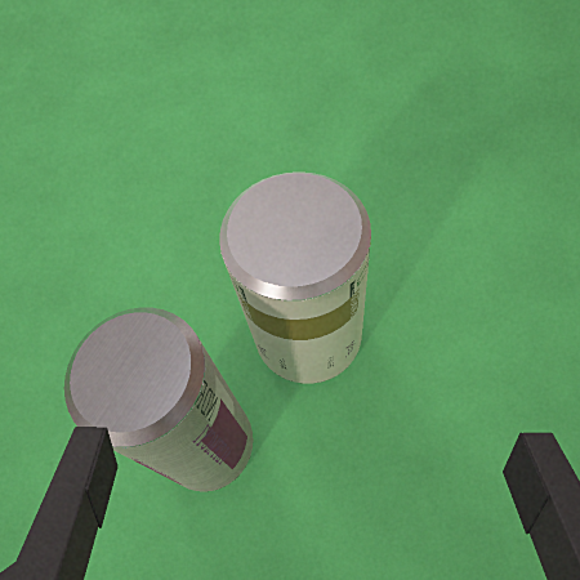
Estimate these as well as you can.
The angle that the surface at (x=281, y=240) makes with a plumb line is 90°.
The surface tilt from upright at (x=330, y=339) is 0°.
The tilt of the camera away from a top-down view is 27°.
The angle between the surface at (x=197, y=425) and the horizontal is 90°.
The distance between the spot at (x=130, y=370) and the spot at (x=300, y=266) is 0.078 meters.
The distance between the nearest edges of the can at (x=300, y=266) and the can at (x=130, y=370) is 0.029 meters.
